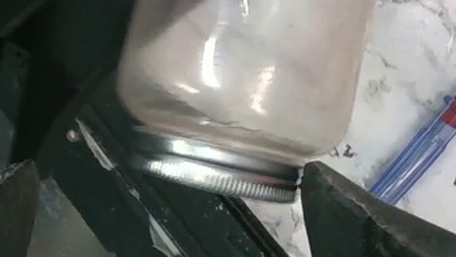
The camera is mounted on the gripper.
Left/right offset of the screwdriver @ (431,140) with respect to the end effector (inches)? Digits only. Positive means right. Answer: 6.9
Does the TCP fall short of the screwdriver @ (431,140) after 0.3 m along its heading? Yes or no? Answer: no
